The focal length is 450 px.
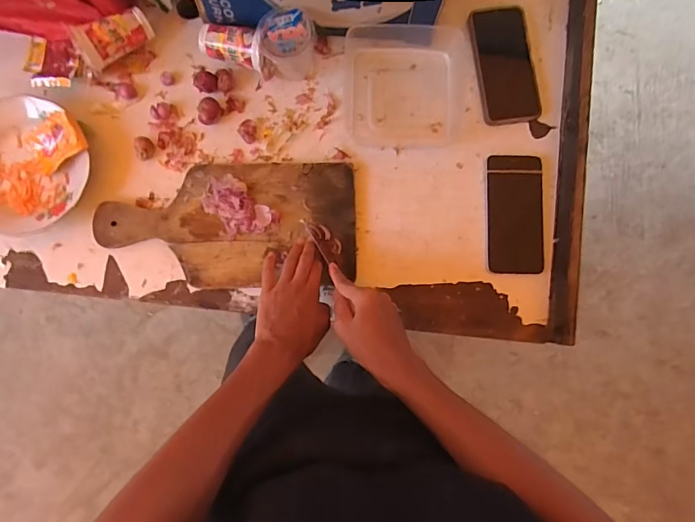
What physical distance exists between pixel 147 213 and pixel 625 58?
1.553 m

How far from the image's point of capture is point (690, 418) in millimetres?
1423

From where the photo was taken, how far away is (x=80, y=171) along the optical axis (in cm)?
59.9

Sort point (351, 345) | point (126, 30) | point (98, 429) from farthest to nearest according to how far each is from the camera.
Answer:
point (98, 429) → point (126, 30) → point (351, 345)

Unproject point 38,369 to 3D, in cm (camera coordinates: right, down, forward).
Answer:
(-96.9, 33.9, 140.9)

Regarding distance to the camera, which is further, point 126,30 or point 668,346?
point 668,346

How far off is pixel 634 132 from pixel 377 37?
1.178 meters

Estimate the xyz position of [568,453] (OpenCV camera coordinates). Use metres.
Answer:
(0.682, 0.594, 1.388)

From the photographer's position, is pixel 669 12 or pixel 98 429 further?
pixel 669 12

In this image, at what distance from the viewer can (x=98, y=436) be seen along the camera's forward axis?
128.3 centimetres

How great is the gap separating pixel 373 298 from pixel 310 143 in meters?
0.254

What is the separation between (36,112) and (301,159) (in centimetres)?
33.4

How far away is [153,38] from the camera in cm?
63.7

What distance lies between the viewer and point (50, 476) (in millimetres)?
1346

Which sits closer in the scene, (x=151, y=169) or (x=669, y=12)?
(x=151, y=169)

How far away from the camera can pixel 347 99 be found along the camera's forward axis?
0.635 meters

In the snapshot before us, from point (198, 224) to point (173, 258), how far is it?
57 mm

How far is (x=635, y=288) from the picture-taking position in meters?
1.411

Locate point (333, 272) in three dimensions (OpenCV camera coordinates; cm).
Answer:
(-1.7, 1.5, 56.0)

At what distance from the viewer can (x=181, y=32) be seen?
64.1 cm

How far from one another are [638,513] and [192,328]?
1.499 meters

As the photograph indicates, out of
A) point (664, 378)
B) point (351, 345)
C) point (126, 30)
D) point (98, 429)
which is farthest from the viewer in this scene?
point (664, 378)

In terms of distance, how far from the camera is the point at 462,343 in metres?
1.435
